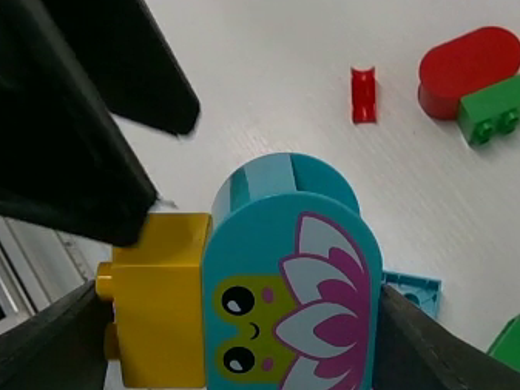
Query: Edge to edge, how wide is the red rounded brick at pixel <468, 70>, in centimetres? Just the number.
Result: 3.7
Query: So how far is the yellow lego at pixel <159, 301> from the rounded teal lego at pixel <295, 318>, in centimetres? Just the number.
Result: 2.9
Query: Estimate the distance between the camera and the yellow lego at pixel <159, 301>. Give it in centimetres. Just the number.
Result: 12.9
